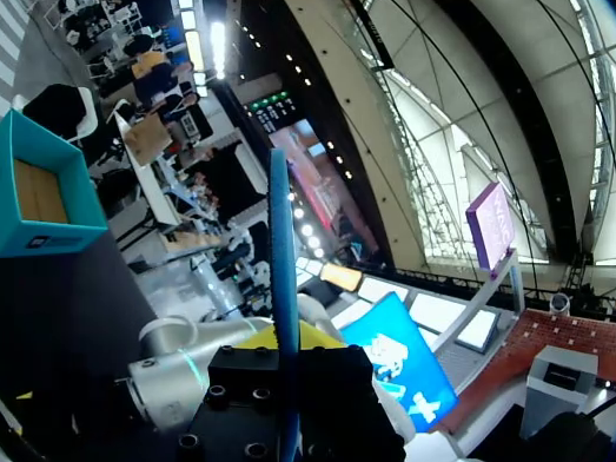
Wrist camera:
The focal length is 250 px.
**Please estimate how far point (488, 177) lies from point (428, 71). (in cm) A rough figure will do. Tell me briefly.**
The real-world distance between point (488, 177) and point (428, 71) is approximately 285 cm.

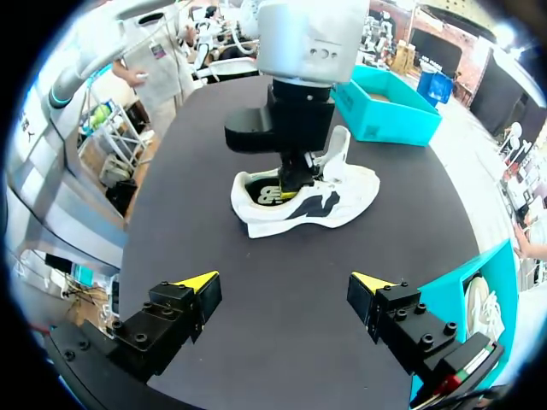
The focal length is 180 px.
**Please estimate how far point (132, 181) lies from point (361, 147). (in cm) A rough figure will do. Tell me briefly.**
The real-world distance between point (132, 181) and point (361, 147) is approximately 199 cm.

